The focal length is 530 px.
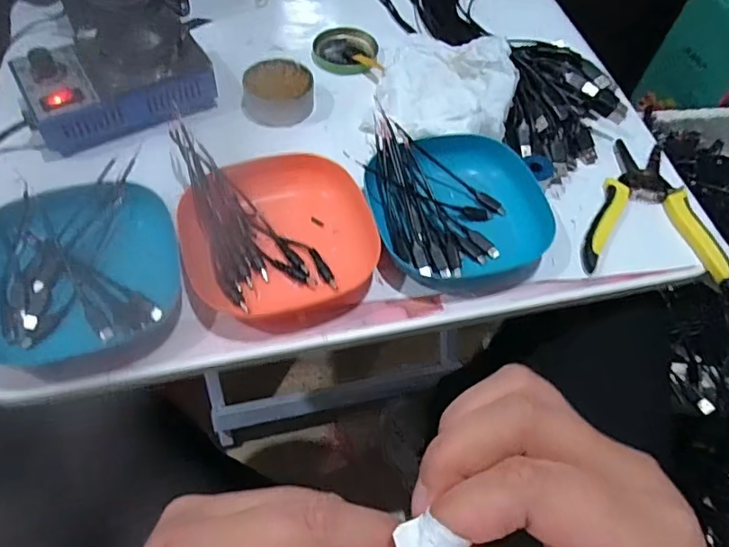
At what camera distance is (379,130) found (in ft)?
1.45

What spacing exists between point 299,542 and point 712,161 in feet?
2.79

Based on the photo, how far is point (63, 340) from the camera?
359mm

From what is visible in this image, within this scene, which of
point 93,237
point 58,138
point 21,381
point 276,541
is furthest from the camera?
point 58,138

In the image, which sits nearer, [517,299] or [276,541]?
[276,541]

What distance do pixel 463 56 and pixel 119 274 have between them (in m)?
0.37

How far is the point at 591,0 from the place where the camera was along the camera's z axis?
827 millimetres

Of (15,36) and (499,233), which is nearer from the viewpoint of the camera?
(499,233)

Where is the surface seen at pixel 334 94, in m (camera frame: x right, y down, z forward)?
(-0.029, -0.175, 0.519)

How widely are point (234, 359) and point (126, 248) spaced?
117mm

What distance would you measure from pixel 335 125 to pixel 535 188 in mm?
192

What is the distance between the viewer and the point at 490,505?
0.494 feet

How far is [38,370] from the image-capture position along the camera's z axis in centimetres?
34.7

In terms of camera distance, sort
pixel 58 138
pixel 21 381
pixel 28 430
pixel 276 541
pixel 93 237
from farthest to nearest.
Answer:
pixel 28 430, pixel 58 138, pixel 93 237, pixel 21 381, pixel 276 541

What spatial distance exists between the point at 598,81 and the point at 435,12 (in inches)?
7.57

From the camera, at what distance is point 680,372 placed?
0.61 m

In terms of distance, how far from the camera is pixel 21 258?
15.05 inches

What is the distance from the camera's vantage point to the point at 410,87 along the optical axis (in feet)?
1.69

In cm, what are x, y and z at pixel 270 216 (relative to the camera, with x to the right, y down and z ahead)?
(-7.5, -4.6, 42.3)

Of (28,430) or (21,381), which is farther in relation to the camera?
(28,430)

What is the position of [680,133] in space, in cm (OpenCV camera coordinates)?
(46.9, -20.8, 78.7)

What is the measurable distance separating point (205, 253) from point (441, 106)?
0.26m

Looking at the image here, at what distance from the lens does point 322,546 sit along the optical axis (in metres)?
0.16
